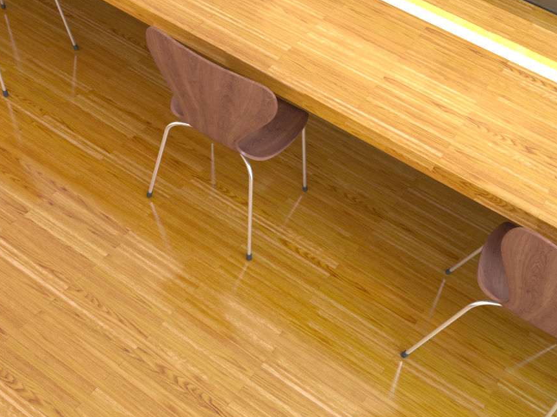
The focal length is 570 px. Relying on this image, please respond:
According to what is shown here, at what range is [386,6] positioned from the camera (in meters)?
1.74

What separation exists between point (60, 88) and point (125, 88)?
0.24 m

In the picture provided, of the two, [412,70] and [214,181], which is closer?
[412,70]

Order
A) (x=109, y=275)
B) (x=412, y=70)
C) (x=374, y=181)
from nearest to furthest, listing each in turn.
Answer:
1. (x=412, y=70)
2. (x=109, y=275)
3. (x=374, y=181)

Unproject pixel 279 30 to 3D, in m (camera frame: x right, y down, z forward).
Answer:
(0.00, -0.50, 1.60)

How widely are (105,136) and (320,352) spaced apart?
42.8 inches

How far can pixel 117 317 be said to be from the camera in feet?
5.46

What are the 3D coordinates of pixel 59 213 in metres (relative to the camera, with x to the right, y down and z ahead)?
(-0.71, 0.02, 1.85)

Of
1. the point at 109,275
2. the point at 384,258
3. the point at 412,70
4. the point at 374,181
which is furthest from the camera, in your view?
the point at 374,181

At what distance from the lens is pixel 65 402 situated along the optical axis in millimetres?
1500

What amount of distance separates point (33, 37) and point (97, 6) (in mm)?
336

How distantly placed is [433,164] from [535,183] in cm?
25

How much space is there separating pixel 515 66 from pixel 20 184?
1.59 metres

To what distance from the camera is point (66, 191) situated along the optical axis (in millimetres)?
1903

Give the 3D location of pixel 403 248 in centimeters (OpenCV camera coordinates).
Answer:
(43, 14, 196)

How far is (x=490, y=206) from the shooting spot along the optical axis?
53.8 inches

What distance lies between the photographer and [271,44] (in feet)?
5.10

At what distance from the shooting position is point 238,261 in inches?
72.3

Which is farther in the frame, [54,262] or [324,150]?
[324,150]

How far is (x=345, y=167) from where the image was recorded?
84.5 inches

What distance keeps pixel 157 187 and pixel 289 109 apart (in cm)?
55

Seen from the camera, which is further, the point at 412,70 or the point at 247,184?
the point at 247,184

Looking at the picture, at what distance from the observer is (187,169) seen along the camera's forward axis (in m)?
2.03
